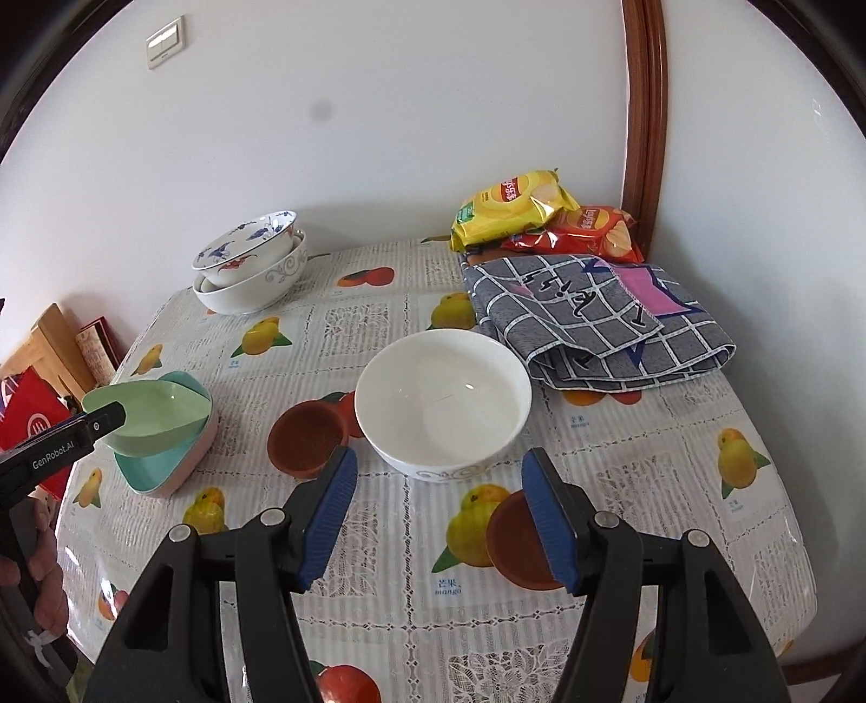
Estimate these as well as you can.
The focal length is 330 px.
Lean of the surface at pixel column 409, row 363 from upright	35 degrees
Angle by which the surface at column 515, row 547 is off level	27 degrees
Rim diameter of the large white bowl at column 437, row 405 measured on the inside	113 millimetres
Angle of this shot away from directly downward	47 degrees
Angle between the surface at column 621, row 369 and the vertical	82 degrees
